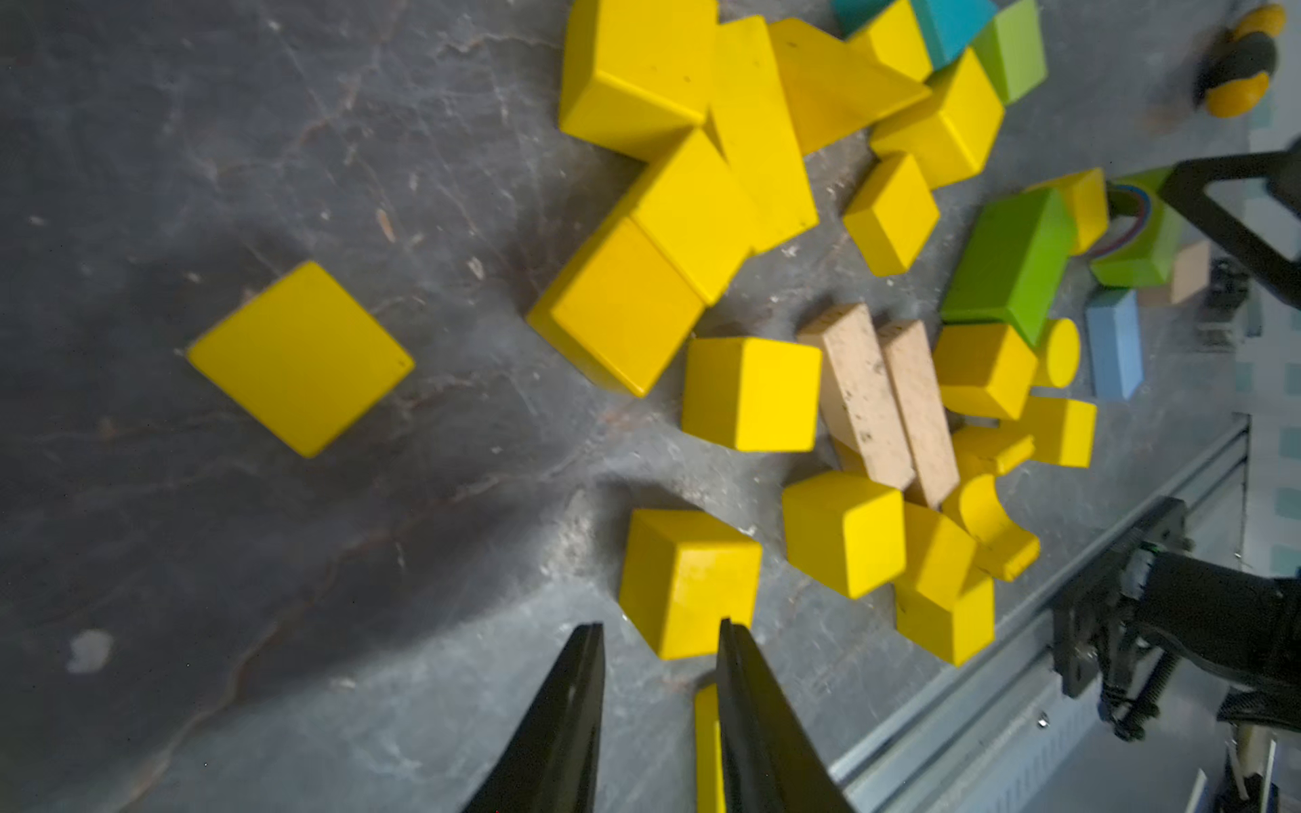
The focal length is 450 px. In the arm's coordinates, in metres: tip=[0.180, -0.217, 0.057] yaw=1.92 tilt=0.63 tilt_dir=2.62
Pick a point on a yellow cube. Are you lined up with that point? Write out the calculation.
Yellow cube: at (689, 580)
Going straight down, the gripper lands at: (581, 565)
Offset right in the image ~ 0.019 m
Offset up in the image ~ 0.003 m
Image right, in the arm's axes = (cos(yaw), sin(yaw)) = (cos(1.92), sin(1.92)) = (-0.342, 0.940)
Image up, in the arm's axes = (-sin(yaw), cos(yaw)) = (-0.940, -0.342)
Move = offset right * image right + offset up * image up = 0.019 * (-0.342, 0.940) + 0.003 * (-0.940, -0.342) = (-0.009, 0.017) m
Target = tip + move = (0.180, -0.217) + (-0.009, 0.017) = (0.171, -0.200) m
Distance to move = sqrt((-0.009)**2 + 0.017**2) = 0.019 m
Lined up (within 0.02 m)? 0.019 < 0.02, so yes
